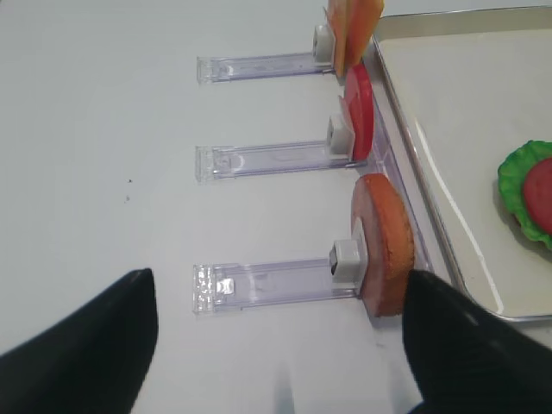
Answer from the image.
Measured at the fingertips, my distance to the red tomato slice seen at (537, 185) is 0.288 meters.
